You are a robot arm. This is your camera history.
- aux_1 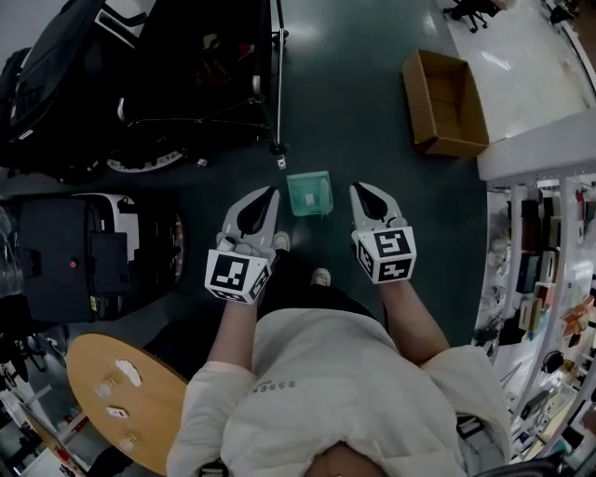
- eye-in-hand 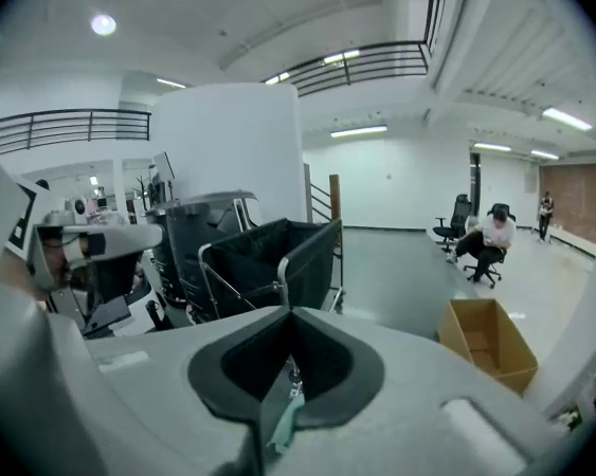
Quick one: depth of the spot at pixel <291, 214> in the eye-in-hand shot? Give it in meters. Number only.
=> 1.41
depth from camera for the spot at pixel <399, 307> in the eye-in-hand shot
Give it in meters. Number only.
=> 1.26
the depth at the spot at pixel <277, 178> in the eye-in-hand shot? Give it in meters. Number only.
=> 1.36
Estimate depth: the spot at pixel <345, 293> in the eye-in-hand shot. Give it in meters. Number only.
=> 1.41
